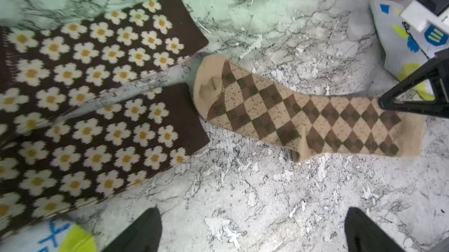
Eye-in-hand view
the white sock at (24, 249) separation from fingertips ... 0.181 m
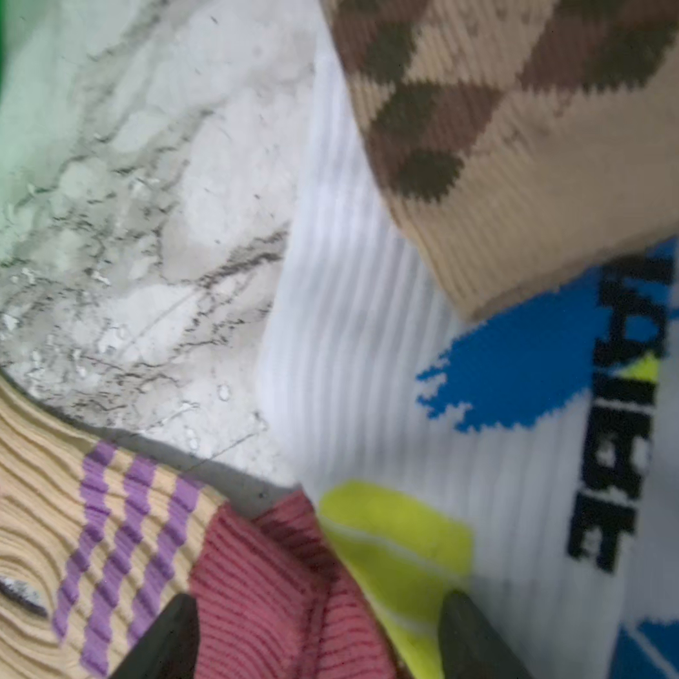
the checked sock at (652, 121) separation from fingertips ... 0.112 m
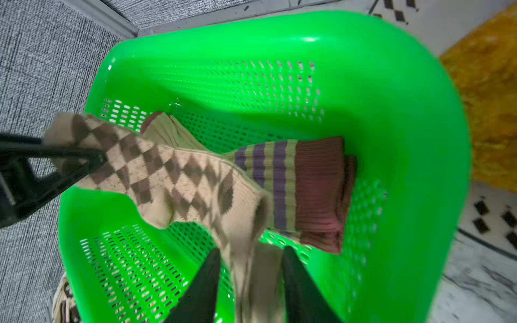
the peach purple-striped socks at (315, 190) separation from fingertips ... 0.075 m
